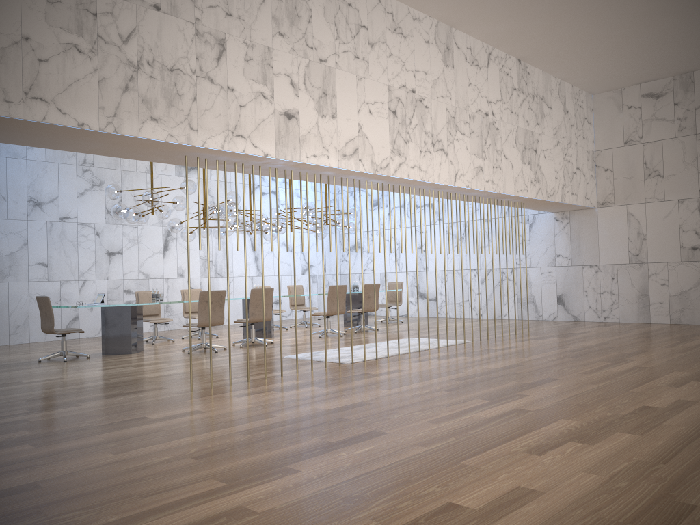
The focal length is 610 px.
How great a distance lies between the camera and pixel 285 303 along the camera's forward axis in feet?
56.3

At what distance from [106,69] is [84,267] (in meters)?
8.70

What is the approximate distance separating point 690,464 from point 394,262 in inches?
548

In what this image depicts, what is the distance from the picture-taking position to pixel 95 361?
29.7ft

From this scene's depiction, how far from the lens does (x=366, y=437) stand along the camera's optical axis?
4258mm

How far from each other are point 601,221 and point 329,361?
26.2 feet

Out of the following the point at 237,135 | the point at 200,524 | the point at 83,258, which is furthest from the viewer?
the point at 83,258

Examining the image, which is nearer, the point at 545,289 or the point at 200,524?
the point at 200,524

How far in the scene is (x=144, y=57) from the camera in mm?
5725

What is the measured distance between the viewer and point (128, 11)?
562cm

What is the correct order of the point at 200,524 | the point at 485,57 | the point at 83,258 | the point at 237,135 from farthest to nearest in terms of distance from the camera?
the point at 83,258 > the point at 485,57 > the point at 237,135 > the point at 200,524

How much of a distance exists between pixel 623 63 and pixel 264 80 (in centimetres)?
783

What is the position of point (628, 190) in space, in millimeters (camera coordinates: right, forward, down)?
(5896, 12831, -1526)

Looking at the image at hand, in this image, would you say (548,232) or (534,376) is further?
(548,232)

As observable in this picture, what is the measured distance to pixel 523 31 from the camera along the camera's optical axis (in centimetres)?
972

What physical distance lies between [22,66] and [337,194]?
14091 millimetres

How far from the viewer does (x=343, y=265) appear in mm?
18733

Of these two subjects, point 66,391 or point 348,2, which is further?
point 348,2

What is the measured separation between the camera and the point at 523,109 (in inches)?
435

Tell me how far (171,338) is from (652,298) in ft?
32.7

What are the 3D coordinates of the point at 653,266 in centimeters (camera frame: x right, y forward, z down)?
(625, 1249, 8)

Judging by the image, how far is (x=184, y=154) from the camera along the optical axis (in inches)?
255

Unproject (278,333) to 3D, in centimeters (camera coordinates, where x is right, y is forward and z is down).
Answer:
(-152, 1289, 150)
